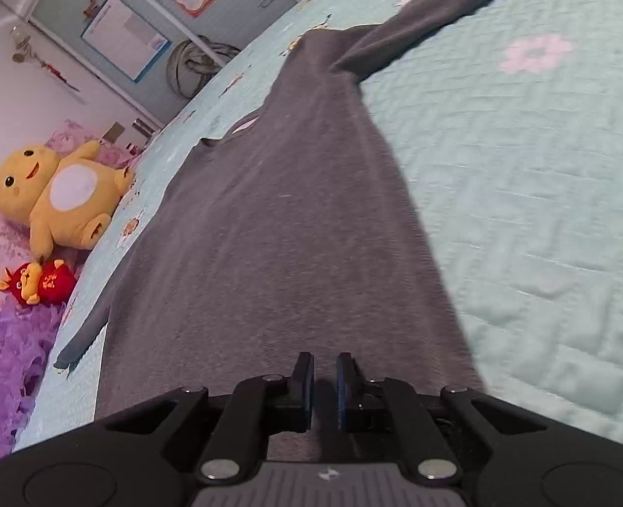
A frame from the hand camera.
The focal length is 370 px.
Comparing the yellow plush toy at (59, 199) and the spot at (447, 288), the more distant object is the yellow plush toy at (59, 199).
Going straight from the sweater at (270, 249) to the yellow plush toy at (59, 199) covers 138.4 centimeters.
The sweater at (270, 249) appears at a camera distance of 25.7 centimeters.
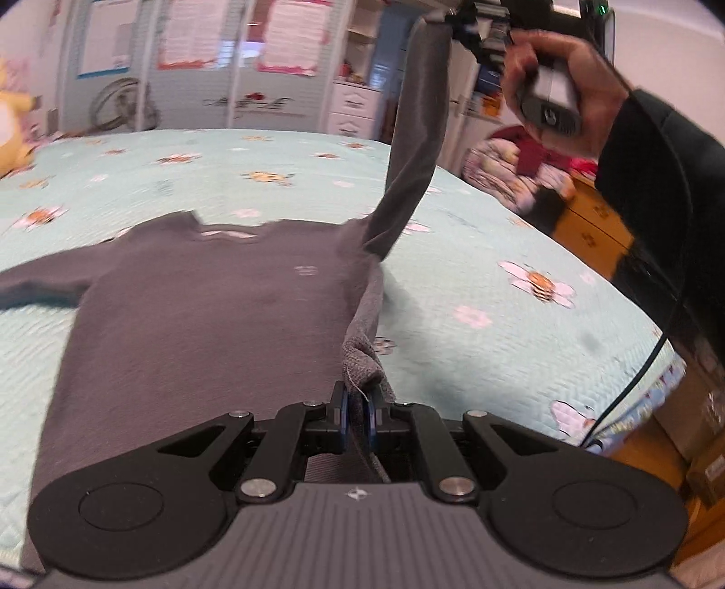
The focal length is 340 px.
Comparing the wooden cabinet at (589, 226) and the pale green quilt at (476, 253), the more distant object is the wooden cabinet.
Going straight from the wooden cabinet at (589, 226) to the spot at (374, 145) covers 112.5 centimeters.
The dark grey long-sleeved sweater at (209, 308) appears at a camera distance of 34.8 centimeters.
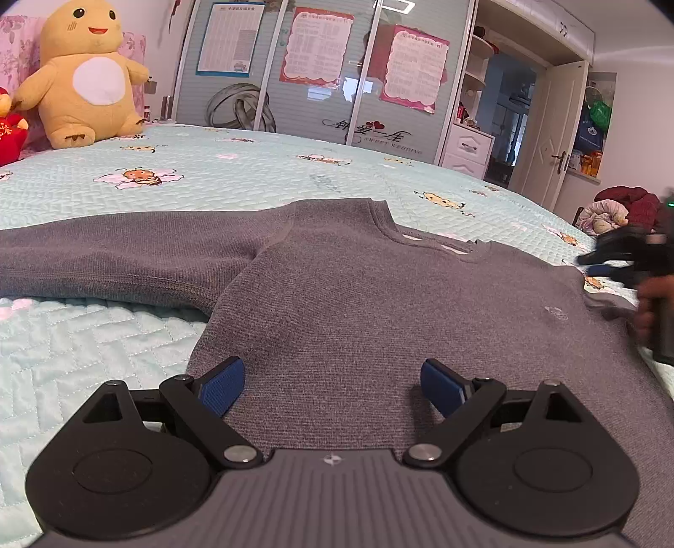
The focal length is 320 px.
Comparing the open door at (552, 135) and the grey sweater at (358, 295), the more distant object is the open door.
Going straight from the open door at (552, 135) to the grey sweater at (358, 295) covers 307.2 centimeters.
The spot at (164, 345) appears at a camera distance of 14.7 centimeters.
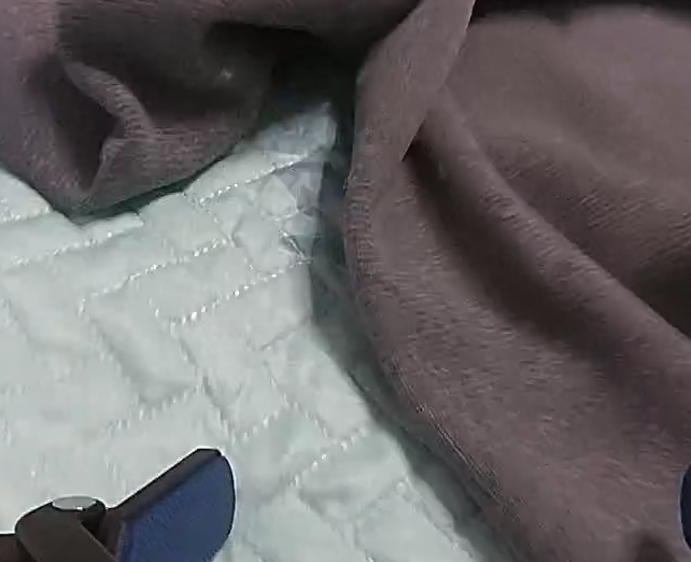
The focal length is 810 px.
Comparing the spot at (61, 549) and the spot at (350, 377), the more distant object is the spot at (350, 377).
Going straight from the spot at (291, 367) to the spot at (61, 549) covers 8.6 centimeters.
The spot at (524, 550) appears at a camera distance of 15.2 centimeters.
